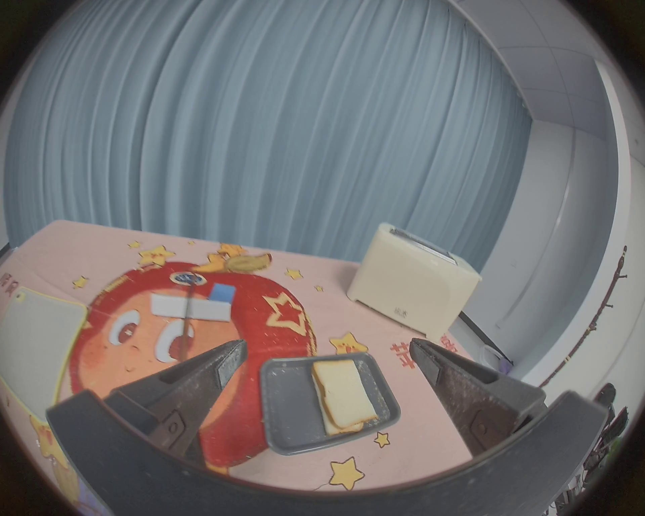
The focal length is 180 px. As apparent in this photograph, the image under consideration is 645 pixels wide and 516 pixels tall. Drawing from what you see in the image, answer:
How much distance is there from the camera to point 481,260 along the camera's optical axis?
163.7cm

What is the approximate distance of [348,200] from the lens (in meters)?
0.992

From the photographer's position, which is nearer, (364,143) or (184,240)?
(184,240)

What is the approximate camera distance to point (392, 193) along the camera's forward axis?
102.5 centimetres

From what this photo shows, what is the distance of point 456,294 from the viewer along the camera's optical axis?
0.894ft

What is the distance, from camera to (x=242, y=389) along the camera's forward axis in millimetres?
155

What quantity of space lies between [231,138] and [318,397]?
0.959 m

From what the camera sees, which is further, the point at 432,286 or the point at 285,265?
the point at 285,265

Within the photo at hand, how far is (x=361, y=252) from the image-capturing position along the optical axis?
46.79 inches

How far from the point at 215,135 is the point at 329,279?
0.838 m

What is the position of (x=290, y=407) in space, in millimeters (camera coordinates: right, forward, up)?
(-34, 151, -160)

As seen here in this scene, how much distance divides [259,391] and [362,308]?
0.821ft

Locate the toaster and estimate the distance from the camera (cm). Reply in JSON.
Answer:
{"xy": [410, 281], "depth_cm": 30.1}

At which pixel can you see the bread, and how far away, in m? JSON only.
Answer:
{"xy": [344, 396], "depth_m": 0.165}

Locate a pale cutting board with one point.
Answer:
(32,343)

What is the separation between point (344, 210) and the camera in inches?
40.07

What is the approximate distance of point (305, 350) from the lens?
231 mm

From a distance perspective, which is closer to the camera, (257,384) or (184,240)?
(257,384)

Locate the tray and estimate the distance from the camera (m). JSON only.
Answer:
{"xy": [285, 402], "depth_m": 0.155}

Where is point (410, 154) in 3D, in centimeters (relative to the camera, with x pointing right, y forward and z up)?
(54.2, 91.5, 63.9)

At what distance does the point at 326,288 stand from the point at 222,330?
0.755ft
